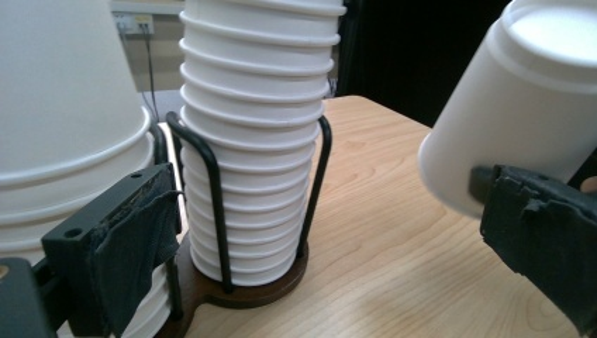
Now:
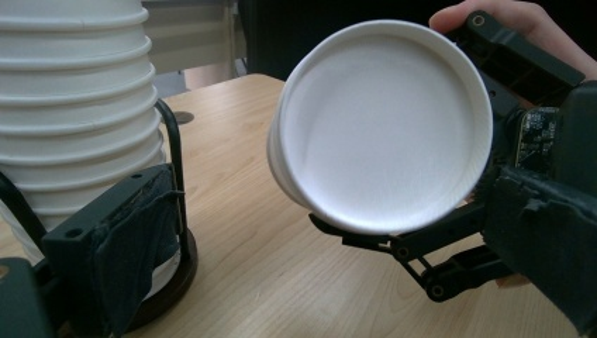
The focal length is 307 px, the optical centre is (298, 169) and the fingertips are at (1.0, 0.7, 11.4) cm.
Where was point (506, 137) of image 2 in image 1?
out of view
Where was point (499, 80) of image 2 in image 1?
out of view
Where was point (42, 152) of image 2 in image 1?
[245, 139]
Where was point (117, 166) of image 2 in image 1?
[287, 161]
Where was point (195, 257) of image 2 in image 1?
[306, 256]
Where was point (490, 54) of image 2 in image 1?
out of view
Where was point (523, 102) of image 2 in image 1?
out of view
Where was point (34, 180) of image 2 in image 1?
[231, 161]
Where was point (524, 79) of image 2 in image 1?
out of view
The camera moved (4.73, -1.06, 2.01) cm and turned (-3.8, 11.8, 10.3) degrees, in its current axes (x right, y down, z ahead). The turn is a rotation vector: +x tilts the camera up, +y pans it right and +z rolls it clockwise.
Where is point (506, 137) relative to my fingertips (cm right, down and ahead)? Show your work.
Match in image 1: out of view, so can't triangulate
Estimated depth ≈ 13.0 cm
Right of the camera = (x - centre x) × depth / focal length = (506 - 298) × 13.0 / 307 = 8.8 cm
Down from the camera = (y - centre y) × depth / focal length = (137 - 169) × 13.0 / 307 = -1.4 cm
Offset = (right, down, depth) - fingertips = (8.8, -1.4, 13.0) - (1.0, 0.7, 11.4) = (7.8, -2.1, 1.6) cm
If I closed now, would that point be between the fingertips? no
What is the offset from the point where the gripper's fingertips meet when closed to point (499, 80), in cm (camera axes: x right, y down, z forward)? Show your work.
Match in image 1: out of view, so can't triangulate
Estimated depth ≈ 14.4 cm
Right of the camera = (x - centre x) × depth / focal length = (499 - 298) × 14.4 / 307 = 9.4 cm
Down from the camera = (y - centre y) × depth / focal length = (80 - 169) × 14.4 / 307 = -4.2 cm
Offset = (right, down, depth) - fingertips = (9.4, -4.2, 14.4) - (1.0, 0.7, 11.4) = (8.4, -4.9, 3.0) cm
If I closed now, would that point be between the fingertips? no
